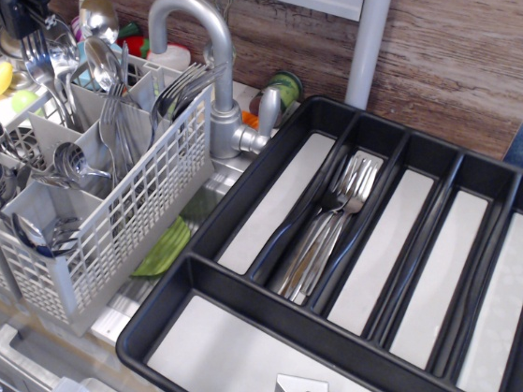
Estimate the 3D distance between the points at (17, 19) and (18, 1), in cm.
1.7
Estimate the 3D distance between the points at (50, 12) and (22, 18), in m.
0.033
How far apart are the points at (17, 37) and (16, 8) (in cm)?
4.1
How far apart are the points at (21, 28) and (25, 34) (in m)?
0.018
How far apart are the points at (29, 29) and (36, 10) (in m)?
0.049
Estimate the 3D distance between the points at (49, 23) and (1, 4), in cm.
5.8
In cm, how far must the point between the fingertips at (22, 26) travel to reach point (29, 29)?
1.2
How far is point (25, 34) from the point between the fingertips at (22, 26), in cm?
1.2
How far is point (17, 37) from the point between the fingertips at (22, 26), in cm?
1.6
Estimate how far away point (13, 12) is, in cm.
47.3
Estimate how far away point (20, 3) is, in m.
0.471
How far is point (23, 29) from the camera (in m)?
0.504
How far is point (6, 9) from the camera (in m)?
0.479
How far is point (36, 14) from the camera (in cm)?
46.6
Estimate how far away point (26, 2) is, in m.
0.470
